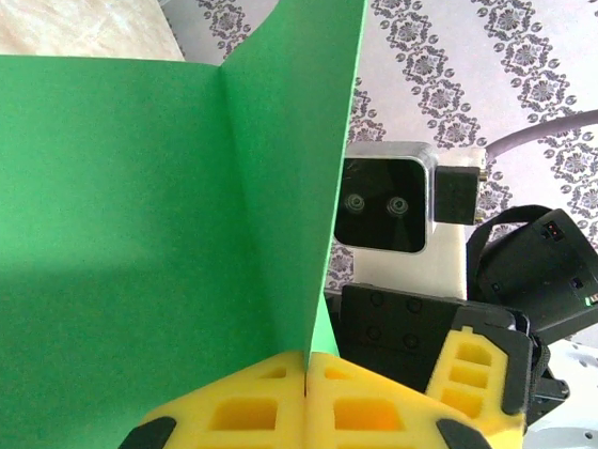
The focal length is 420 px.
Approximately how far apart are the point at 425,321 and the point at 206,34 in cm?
73.7

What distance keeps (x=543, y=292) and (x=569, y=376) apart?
0.119 meters

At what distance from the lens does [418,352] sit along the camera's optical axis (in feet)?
0.571

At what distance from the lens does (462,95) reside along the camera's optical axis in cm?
64.6

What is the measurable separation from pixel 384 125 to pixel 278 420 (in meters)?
0.664

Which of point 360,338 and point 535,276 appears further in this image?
point 535,276

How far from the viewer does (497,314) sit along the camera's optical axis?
153 mm

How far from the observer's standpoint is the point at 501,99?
2.070 feet

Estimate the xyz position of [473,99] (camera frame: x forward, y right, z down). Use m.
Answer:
(0.642, 0.270, -0.192)

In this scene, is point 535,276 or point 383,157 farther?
point 535,276

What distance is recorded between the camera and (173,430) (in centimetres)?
6.1

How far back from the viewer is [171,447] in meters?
0.057

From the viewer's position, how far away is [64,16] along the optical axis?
0.450 meters

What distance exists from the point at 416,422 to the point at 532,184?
0.665 metres

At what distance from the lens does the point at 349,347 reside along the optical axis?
0.188 m

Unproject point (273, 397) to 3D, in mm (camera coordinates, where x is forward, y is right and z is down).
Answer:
(71, -4, 29)

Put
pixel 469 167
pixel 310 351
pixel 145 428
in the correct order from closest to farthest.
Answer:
pixel 145 428 → pixel 310 351 → pixel 469 167

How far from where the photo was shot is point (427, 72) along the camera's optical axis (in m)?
0.657

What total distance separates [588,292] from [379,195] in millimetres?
130

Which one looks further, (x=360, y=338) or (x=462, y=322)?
(x=360, y=338)

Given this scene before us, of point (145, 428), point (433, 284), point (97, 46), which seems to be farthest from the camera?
point (97, 46)

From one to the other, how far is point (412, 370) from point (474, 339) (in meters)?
0.043

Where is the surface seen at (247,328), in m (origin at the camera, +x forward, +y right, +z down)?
(0.137, -0.017, 0.034)
